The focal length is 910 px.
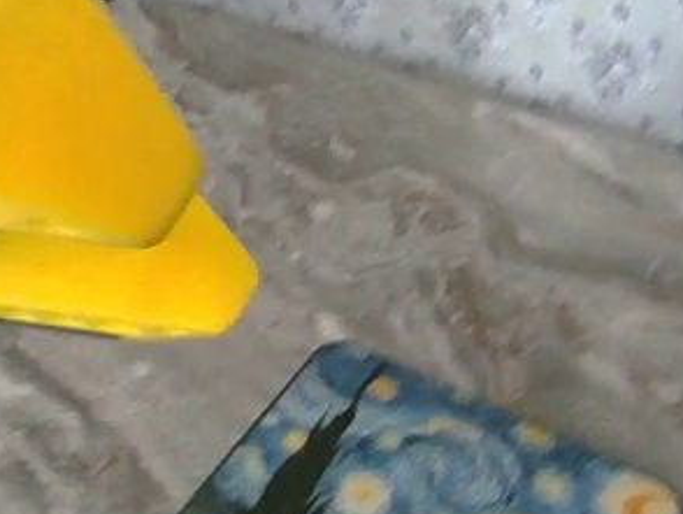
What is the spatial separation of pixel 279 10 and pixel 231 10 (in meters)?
0.060

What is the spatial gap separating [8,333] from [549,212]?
35.8 cm

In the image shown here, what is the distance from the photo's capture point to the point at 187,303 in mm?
174

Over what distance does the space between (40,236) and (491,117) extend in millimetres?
551

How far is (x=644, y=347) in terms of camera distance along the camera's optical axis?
0.519m

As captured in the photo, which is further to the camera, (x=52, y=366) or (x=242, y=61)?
(x=242, y=61)

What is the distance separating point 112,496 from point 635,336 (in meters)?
0.302

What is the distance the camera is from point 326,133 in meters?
0.690

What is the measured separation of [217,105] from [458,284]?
27.7 cm

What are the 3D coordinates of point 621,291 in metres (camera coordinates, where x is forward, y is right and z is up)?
(0.552, 0.167, -0.021)

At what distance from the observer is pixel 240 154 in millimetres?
679

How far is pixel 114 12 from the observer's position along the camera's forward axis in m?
0.860

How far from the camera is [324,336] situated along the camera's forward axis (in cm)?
54.0

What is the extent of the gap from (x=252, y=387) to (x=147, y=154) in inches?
16.26

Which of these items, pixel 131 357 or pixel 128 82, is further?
pixel 131 357

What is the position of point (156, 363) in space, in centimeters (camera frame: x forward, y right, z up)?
(53.2, -11.0, -6.3)

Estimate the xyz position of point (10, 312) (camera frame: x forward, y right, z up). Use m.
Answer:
(0.182, -0.068, -0.011)

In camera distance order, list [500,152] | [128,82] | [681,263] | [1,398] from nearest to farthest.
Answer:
[128,82] < [1,398] < [681,263] < [500,152]

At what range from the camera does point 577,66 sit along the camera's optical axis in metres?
0.677

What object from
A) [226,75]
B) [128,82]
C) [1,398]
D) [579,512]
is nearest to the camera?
[128,82]

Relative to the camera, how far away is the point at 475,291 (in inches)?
22.02

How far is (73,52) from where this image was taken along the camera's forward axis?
104 mm

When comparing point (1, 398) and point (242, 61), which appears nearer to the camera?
point (1, 398)
